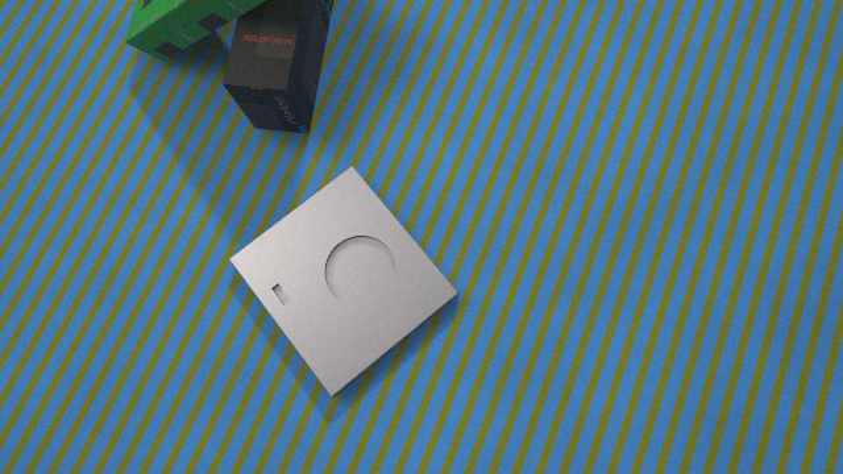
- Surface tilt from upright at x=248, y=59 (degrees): 90°
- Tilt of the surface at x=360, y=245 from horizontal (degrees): 1°
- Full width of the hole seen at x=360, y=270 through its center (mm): 37 millimetres
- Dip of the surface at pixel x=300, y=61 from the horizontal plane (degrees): 90°
